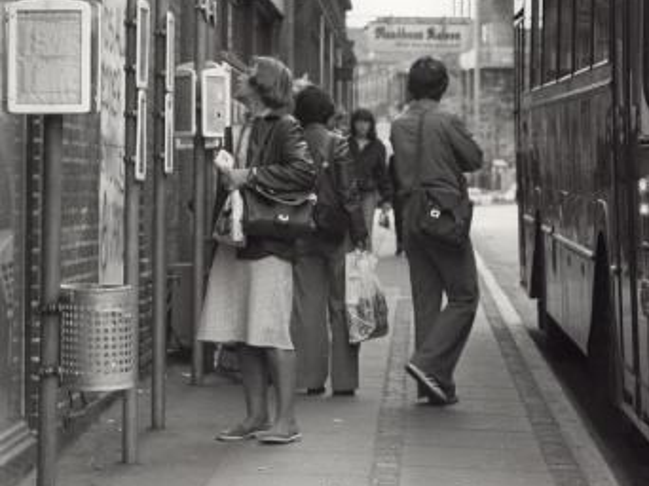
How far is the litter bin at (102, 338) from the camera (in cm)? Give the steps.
Endpoints: (97, 284), (97, 393)
Physical size: about 38.0 cm
Size in the image = 393 - 284 = 109 px
Focal length: about 1980 px
Depth = focal length * physical size / size in the image = 1980 * 38.0 / 109 = 690.3 cm
